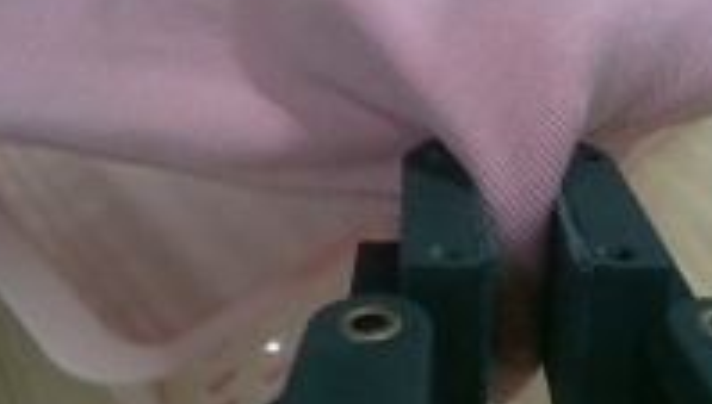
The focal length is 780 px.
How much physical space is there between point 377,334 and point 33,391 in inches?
7.77

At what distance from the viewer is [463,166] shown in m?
0.090

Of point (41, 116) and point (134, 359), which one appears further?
point (134, 359)

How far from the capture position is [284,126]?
0.105 meters

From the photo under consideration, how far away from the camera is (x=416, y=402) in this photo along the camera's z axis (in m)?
0.061

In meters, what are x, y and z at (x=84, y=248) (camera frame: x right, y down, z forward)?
(-0.091, 0.015, 0.274)

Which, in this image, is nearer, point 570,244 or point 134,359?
point 570,244

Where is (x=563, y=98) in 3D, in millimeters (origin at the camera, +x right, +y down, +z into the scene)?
(24, -12, 87)

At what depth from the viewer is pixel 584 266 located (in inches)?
2.93

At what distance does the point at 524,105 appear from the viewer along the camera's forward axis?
0.286 feet

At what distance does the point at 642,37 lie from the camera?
90 mm

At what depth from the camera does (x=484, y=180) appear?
0.088m

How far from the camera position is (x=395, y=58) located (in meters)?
0.092

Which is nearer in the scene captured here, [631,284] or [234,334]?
[631,284]

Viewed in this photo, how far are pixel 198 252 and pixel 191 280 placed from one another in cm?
1.1

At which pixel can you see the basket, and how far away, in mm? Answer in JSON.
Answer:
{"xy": [80, 312], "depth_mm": 160}

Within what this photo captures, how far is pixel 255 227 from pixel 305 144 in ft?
0.589
